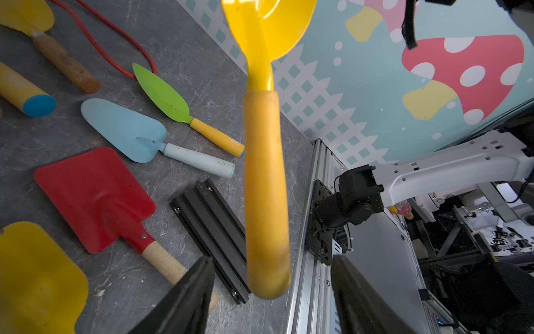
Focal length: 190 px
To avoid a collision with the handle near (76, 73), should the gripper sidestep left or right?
right
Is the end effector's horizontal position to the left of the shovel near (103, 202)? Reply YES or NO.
NO
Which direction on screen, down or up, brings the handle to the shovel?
down
